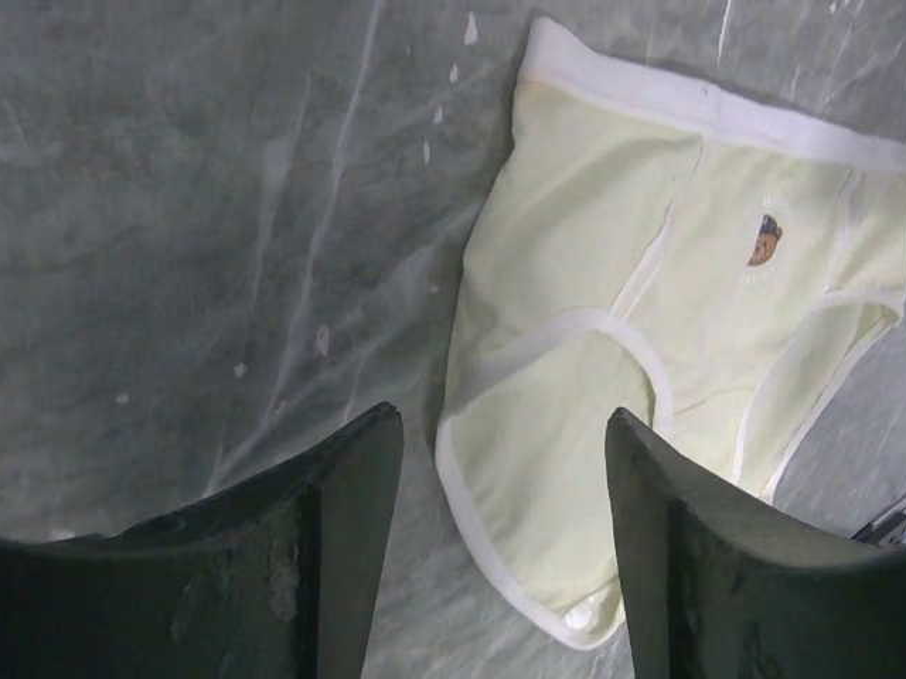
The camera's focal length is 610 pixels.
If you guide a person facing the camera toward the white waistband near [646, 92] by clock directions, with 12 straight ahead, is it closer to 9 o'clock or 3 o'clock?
9 o'clock
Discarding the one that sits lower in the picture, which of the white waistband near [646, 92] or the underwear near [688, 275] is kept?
the white waistband
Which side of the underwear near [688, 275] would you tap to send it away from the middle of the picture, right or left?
left
